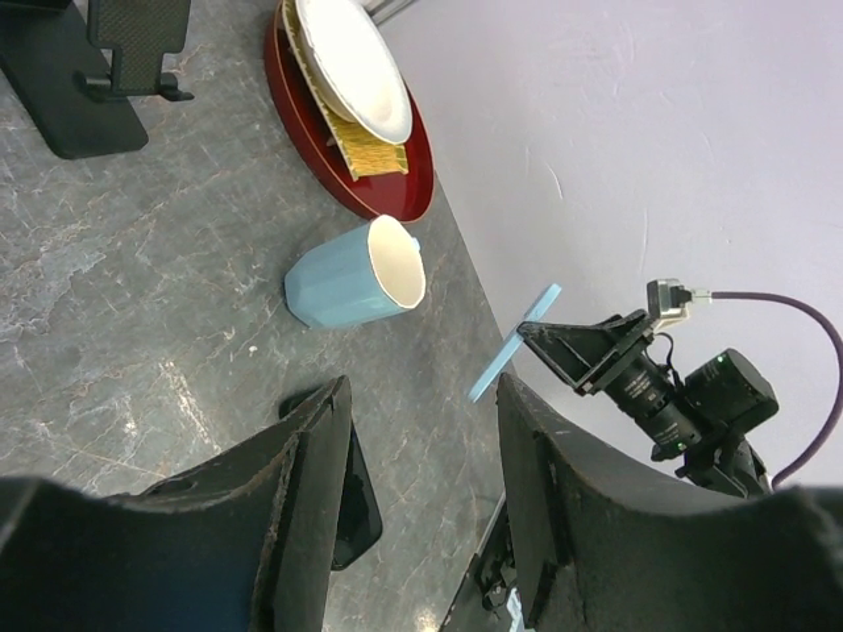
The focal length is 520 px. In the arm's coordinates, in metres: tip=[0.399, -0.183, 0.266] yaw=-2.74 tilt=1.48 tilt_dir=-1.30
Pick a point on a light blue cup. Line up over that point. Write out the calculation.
Light blue cup: at (361, 277)
Going straight down, the gripper lands at: (48, 493)
Offset right in the picture: about 0.131 m
Offset up in the picture: about 0.177 m
Picture right, in the arm's axes = (cos(yaw), sin(yaw)) = (cos(-2.74), sin(-2.74)) = (-0.920, -0.391)
Picture up, in the arm's axes = (-sin(yaw), cos(yaw)) = (0.391, -0.920)
Move = offset right * picture right + offset up * picture up = 0.131 * (-0.920, -0.391) + 0.177 * (0.391, -0.920) = (-0.051, -0.214) m
New position = tip + move = (0.399, -0.183) + (-0.051, -0.214) = (0.348, -0.397) m
Distance to move = sqrt((-0.051)^2 + (-0.214)^2) = 0.220 m
Lined up before the move (within 0.02 m)? 0.220 >= 0.02, so no
